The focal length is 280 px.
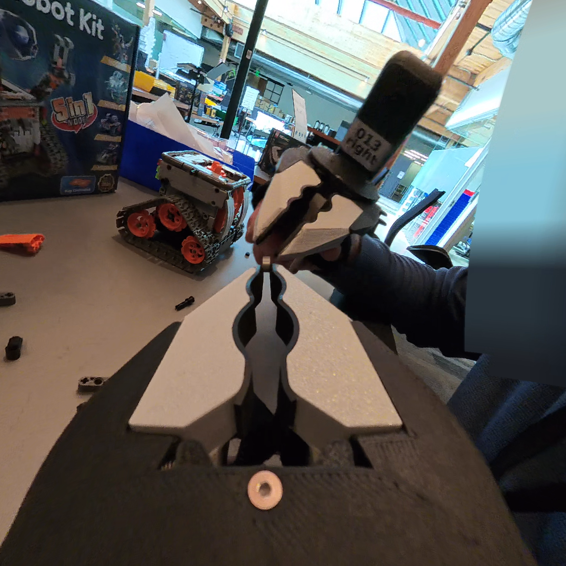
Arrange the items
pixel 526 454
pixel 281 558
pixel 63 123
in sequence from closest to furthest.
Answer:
pixel 281 558 → pixel 526 454 → pixel 63 123

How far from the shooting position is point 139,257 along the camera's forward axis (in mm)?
337

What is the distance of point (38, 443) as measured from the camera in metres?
0.147

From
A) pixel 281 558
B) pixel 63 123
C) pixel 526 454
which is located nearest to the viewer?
pixel 281 558

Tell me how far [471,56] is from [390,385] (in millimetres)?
7113

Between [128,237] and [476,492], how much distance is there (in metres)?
0.401

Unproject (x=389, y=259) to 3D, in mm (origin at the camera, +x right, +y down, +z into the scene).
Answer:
(142, -30, 386)

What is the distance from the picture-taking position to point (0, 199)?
31.1 cm

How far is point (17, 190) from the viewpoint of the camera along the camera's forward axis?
321 mm

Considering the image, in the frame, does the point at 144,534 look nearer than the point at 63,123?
Yes

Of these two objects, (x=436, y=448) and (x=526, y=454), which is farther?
(x=526, y=454)

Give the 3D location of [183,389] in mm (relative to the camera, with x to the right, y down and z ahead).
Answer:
(-26, 28, 69)

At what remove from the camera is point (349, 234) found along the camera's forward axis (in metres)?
0.200

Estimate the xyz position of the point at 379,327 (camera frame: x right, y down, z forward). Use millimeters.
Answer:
(135, 64, 402)

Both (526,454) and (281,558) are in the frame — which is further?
(526,454)

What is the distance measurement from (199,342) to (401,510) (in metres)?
0.063

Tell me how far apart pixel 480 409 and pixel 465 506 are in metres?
0.269

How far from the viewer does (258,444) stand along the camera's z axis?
20.2 centimetres

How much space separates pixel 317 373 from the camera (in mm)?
76

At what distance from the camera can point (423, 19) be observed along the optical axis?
4578mm

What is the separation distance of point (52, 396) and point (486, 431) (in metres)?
0.337

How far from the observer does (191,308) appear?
0.300 m

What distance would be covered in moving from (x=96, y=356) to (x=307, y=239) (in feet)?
0.604
